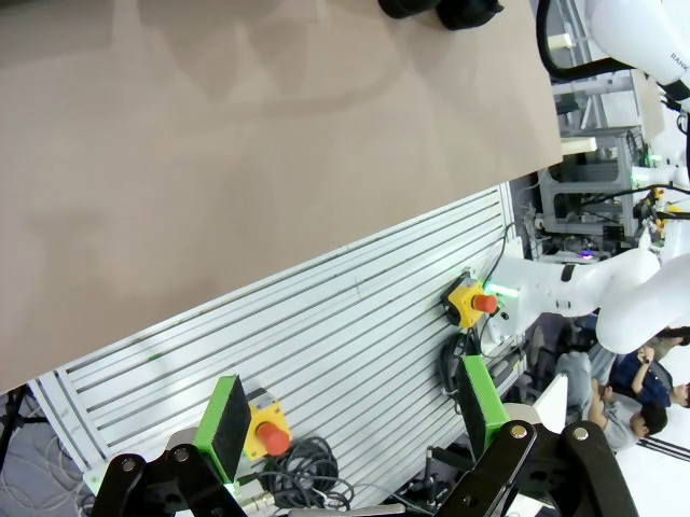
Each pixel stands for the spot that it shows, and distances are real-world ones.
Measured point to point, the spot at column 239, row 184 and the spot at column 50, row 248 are 20.0 centimeters apart.
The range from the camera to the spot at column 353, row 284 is 66.6 centimeters.
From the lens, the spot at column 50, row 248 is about 27.6 centimeters away.
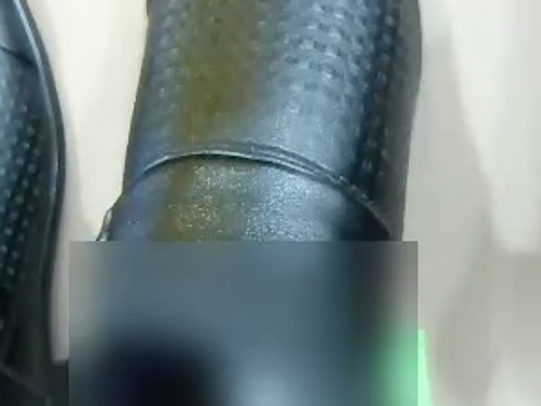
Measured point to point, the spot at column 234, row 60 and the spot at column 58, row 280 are 14.4 centimeters apart.
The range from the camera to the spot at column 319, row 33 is 15.3 centimeters.
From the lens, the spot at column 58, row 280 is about 25.5 centimeters away.
